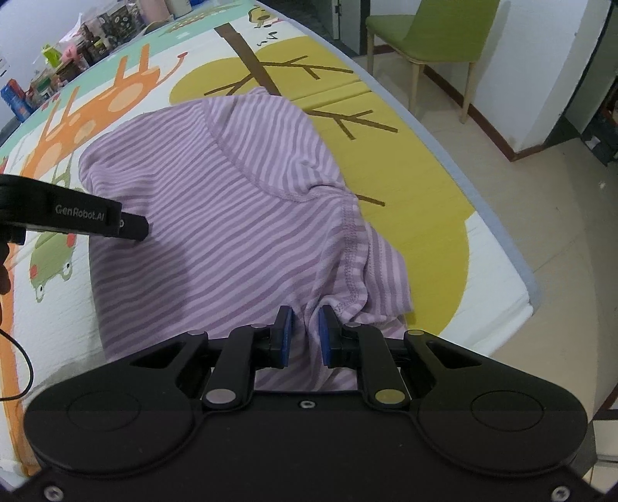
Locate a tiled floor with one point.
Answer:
(559, 216)

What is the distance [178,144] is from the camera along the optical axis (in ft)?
0.696

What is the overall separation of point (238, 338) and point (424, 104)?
5.250 ft

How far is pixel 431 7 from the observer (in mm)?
686

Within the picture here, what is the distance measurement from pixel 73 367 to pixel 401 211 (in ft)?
1.065

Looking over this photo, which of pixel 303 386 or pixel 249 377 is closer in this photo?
pixel 249 377

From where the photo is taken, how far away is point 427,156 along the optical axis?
0.242m

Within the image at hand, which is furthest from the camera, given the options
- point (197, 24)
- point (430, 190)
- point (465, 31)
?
point (465, 31)

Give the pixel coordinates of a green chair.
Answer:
(432, 34)

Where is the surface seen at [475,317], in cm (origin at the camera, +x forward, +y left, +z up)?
(17.5, -12.1, -5.6)

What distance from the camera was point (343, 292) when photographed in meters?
0.137

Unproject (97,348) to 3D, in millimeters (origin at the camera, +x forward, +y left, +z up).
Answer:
(188, 181, -95)

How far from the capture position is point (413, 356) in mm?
72

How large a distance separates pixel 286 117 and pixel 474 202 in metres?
0.172

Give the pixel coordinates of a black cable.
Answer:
(31,371)

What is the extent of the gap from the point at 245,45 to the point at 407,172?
339mm

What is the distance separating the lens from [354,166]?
0.796 ft

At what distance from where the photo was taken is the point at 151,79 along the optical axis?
0.367 meters

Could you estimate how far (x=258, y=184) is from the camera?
7.19 inches

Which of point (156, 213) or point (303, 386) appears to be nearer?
point (303, 386)
